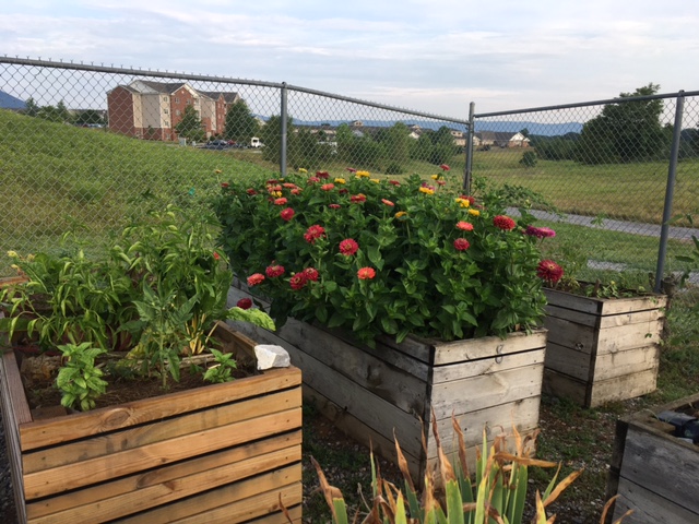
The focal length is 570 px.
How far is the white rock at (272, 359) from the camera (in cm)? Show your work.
Edge pixels: (255, 357), (290, 357)
Real size ≈ 12.1 cm
Apparent size = 290 - 255 = 35 px
Depth = focal length · real size / apparent size = 570 · 12.1 / 35 = 197.1 cm
